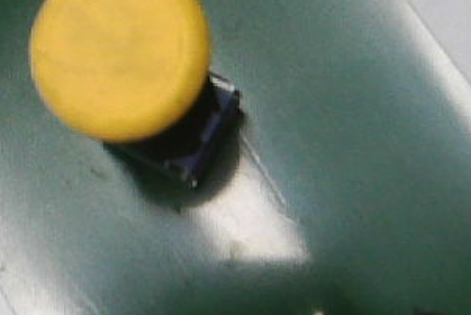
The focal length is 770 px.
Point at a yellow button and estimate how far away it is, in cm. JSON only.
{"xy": [119, 35], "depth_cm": 15.6}
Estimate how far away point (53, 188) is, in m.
0.23
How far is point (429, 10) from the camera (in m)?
0.29
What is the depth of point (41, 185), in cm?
22.6
